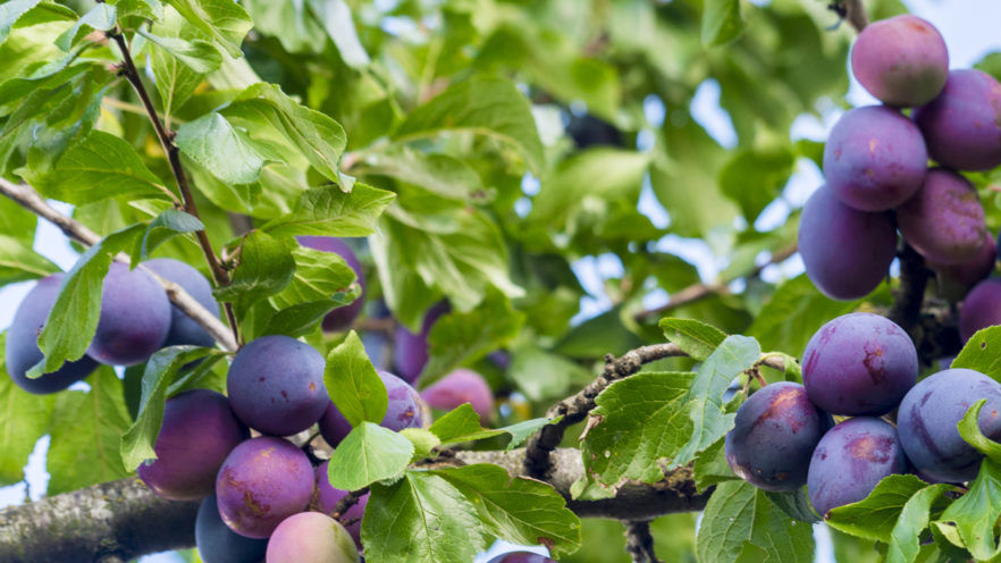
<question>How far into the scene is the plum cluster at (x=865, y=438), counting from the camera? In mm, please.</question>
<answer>I'd say 537 millimeters.</answer>
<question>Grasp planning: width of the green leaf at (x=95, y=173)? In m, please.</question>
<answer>Looks like 0.026 meters.</answer>
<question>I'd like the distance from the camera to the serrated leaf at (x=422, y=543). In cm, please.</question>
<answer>The depth is 54.8 centimeters.</answer>
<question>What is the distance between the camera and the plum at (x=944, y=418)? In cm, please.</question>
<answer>The plum at (x=944, y=418) sits about 52.1 centimeters away.</answer>
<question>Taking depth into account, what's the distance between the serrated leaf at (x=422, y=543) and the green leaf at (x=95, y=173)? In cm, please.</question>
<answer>Close to 18.7 centimeters.</answer>
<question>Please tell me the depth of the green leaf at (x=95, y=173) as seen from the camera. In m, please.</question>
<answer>Approximately 0.599 meters.</answer>
